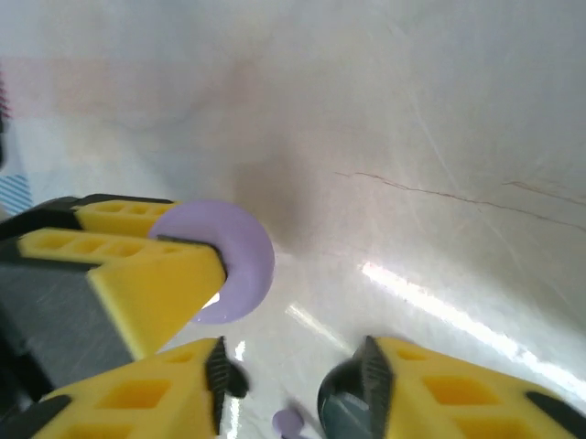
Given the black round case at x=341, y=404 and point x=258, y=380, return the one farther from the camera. Point x=258, y=380
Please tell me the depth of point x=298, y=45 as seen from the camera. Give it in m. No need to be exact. 0.13m
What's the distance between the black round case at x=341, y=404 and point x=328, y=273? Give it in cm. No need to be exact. 5cm
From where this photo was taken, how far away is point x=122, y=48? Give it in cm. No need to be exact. 21cm
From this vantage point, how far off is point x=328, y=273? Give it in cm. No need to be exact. 14cm
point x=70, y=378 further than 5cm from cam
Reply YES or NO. YES
